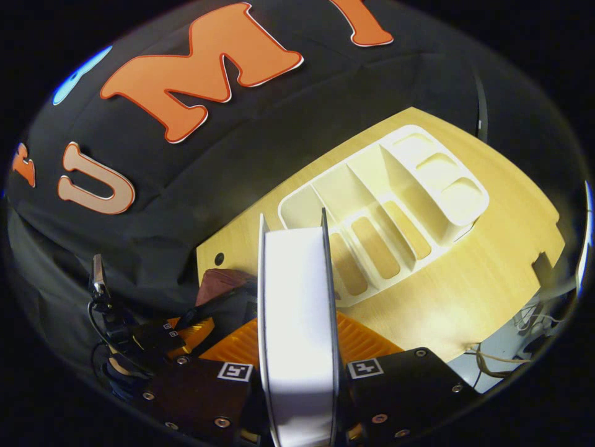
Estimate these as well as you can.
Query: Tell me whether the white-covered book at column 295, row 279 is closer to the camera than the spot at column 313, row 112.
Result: Yes
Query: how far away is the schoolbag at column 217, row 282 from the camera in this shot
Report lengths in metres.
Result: 0.473 metres
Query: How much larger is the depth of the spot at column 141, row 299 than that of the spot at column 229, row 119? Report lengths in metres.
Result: 0.120 metres
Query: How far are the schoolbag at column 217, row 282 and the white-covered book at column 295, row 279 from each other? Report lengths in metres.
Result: 0.442 metres
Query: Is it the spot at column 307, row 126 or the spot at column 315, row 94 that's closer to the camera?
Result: The spot at column 315, row 94
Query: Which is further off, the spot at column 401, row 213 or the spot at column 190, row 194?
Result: The spot at column 190, row 194
